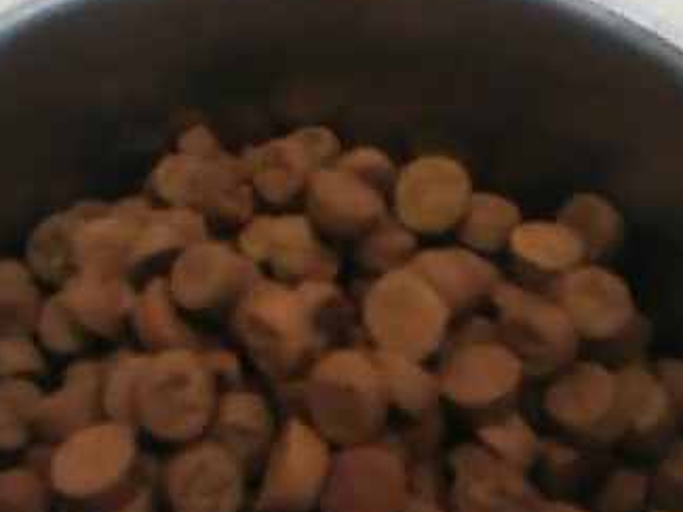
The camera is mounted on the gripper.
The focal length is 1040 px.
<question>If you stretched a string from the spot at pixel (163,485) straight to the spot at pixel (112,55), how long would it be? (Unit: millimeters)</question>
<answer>42</answer>
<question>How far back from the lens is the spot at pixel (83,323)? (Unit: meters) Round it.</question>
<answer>0.10</answer>
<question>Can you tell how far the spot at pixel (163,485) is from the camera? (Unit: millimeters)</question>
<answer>92</answer>
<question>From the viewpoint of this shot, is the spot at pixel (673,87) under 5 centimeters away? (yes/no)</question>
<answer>No</answer>
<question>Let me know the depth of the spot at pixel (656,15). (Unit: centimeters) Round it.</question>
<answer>22</answer>
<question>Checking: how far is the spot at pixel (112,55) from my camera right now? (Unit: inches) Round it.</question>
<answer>4</answer>
